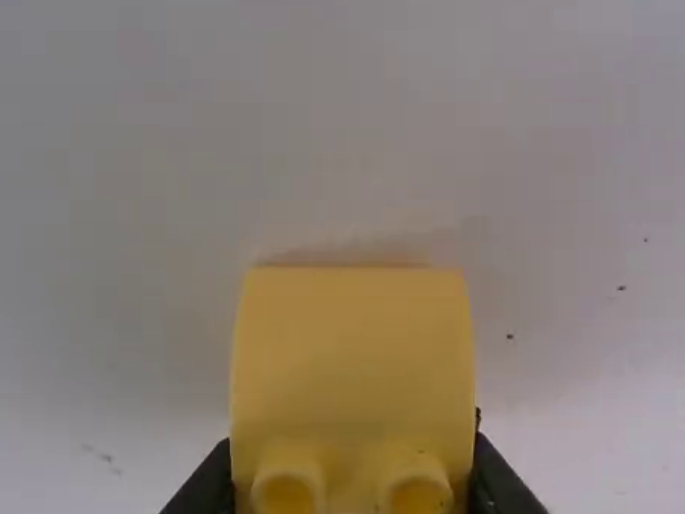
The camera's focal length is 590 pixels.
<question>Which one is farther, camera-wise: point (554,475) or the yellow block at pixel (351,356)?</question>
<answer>point (554,475)</answer>
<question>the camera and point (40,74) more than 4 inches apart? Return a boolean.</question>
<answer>false</answer>
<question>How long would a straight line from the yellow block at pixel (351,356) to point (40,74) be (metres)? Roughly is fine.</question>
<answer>0.05 metres</answer>
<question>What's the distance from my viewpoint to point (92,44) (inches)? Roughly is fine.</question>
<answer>3 inches</answer>
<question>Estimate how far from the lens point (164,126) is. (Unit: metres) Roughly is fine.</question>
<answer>0.08 metres</answer>
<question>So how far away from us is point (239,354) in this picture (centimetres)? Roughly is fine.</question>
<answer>8 centimetres</answer>
